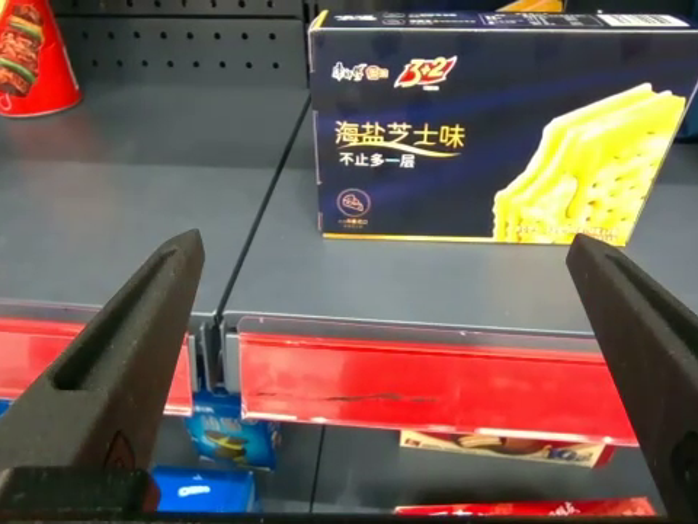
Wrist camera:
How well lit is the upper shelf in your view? Brightly lit
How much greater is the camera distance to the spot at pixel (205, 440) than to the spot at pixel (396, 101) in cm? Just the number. 34.1
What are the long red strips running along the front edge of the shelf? They are red strips in the shelf's label holders.
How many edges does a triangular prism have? A triangular prism has nine edges.
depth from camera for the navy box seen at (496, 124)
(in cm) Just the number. 21.5
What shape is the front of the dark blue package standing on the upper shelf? It is roughly rectangular.
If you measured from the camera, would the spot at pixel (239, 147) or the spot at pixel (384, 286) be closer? spot at pixel (384, 286)
